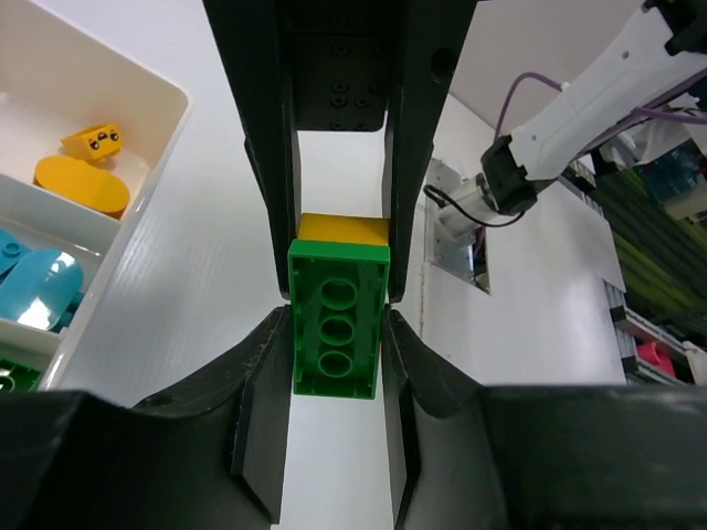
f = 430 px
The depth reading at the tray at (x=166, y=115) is 0.36 metres.
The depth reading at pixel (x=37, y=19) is 0.30 metres.
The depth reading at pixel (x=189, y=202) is 0.41 metres.
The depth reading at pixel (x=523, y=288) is 0.71 metres.
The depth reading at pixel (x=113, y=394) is 0.31 metres.
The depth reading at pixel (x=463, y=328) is 0.58 metres.
